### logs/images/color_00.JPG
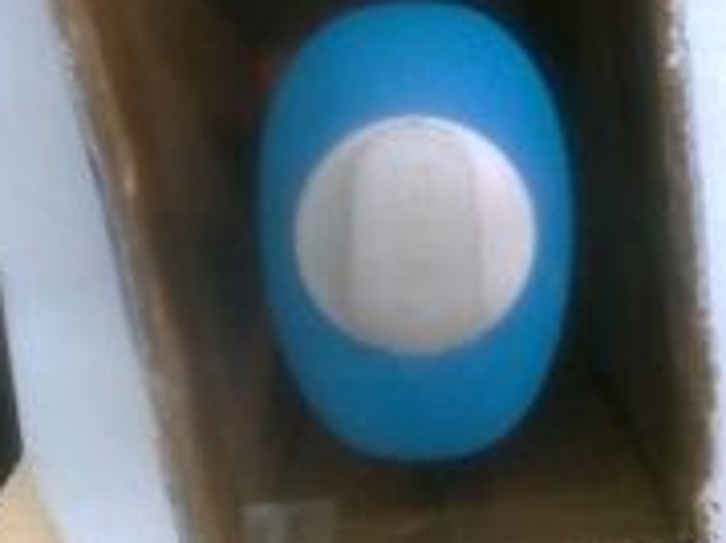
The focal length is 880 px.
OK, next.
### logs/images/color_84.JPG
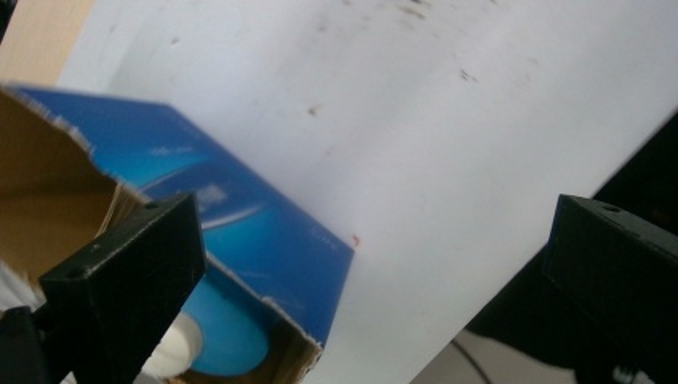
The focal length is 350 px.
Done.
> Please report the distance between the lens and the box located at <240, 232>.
about 239 mm
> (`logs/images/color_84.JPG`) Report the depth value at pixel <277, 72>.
about 335 mm
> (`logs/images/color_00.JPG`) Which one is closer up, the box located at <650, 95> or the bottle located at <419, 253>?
the bottle
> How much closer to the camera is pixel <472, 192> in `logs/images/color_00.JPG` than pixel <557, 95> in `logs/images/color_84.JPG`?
191 mm
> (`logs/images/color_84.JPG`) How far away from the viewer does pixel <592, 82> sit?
about 300 mm
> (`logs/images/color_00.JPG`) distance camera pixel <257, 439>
about 205 mm
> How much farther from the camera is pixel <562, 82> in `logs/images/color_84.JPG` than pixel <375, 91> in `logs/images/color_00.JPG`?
167 mm
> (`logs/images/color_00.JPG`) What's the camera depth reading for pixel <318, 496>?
about 194 mm
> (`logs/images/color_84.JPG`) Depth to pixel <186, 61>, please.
about 344 mm
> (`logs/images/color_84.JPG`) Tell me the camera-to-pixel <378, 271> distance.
about 358 mm
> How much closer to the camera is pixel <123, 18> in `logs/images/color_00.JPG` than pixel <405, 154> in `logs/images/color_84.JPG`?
167 mm
